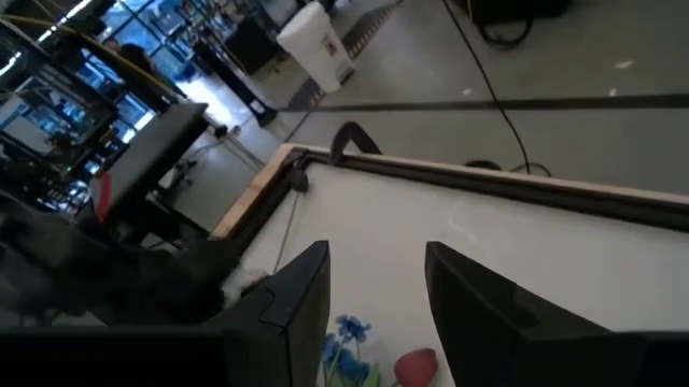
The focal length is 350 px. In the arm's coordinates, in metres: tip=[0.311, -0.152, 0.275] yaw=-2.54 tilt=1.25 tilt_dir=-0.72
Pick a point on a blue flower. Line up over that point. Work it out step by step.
Blue flower: at (352, 331)
Going straight down, the gripper lands: below the image
Gap right in the image ~ -0.184 m
Gap up in the image ~ 0.119 m
Image right, in the arm's axes = (cos(yaw), sin(yaw)) = (cos(-2.54), sin(-2.54)) = (-0.824, -0.566)
Image up, in the arm's axes = (-sin(yaw), cos(yaw)) = (0.566, -0.824)
Move = gap right * image right + gap up * image up = -0.184 * (-0.824, -0.566) + 0.119 * (0.566, -0.824) = (0.219, 0.006) m
Goal = tip + move = (0.311, -0.152) + (0.219, 0.006) = (0.530, -0.146) m
Distance to move = sqrt(0.219**2 + 0.006**2) = 0.219 m
Lined up already (within 0.02 m)? 0.219 >= 0.02, so no
